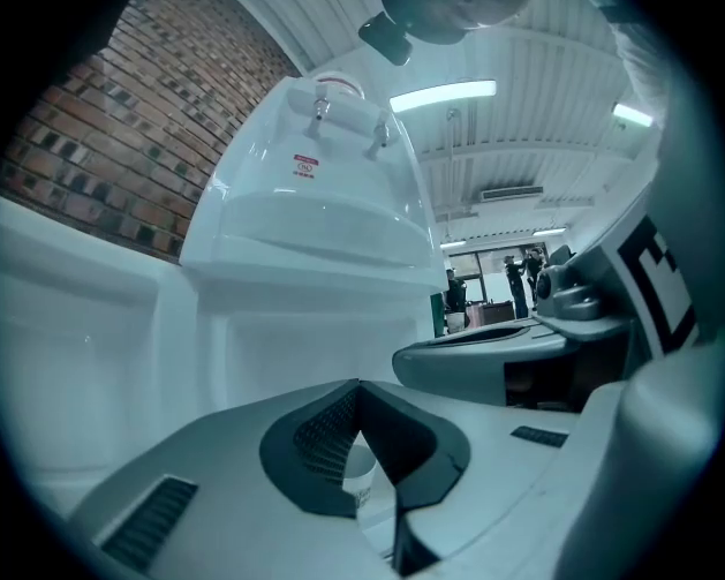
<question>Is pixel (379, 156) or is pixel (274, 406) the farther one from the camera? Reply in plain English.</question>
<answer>Pixel (379, 156), by depth.</answer>
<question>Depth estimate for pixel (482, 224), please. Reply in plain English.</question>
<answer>About 368.2 cm from the camera.</answer>
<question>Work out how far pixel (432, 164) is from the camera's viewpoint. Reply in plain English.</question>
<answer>217.1 cm or so.</answer>
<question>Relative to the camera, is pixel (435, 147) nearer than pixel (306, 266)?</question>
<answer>No</answer>
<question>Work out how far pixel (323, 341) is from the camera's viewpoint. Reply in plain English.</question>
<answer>Roughly 16.7 cm from the viewpoint.</answer>
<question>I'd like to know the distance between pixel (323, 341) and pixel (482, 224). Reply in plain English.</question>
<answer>Roughly 494.1 cm.</answer>
